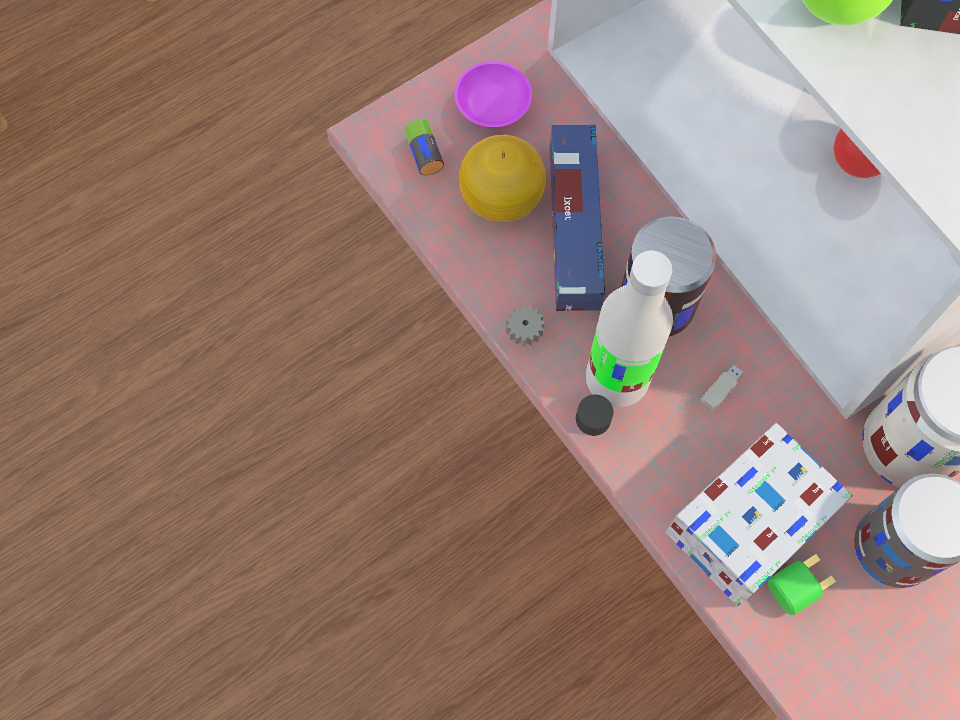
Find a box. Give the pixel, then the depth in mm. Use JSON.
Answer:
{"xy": [576, 218], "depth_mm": 1127}

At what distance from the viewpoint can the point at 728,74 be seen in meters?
1.22

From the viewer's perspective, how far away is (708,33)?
124.1cm

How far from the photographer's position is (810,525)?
0.99m

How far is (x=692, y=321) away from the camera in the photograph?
1131mm

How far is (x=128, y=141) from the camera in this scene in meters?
2.15

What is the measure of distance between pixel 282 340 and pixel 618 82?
0.96 m

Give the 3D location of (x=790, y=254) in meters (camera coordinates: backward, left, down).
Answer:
(-1.148, -0.300, -0.102)

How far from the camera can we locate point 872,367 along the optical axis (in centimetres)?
110.5

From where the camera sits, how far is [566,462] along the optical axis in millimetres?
1933

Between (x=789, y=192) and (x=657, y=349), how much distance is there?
294 mm

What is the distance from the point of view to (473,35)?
223.8 centimetres

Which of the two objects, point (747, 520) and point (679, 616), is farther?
point (679, 616)

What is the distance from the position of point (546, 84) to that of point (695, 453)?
16.41 inches

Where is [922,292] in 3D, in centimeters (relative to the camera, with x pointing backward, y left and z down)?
(-113.3, -42.2, -6.4)

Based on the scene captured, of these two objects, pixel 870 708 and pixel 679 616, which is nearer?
pixel 870 708

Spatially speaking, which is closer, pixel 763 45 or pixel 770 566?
pixel 770 566

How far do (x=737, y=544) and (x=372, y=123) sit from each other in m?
0.56

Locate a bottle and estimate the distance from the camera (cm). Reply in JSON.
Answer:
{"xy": [631, 333], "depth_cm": 95.6}
